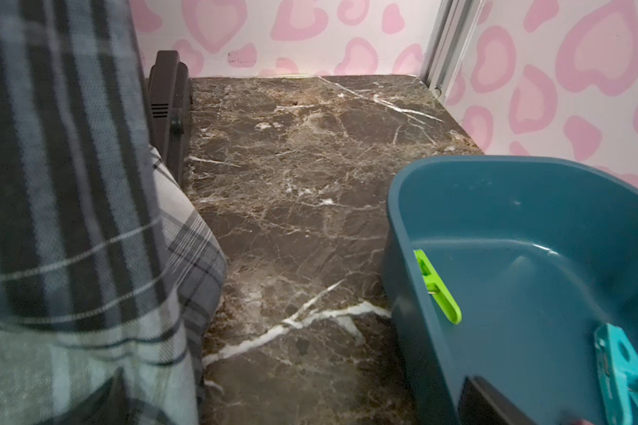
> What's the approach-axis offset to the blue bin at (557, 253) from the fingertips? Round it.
approx. 0.13 metres
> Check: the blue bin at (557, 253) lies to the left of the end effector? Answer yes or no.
no
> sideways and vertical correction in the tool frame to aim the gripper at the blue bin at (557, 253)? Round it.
0.18 metres to the right / 0.06 metres down
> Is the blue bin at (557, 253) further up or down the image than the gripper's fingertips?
up
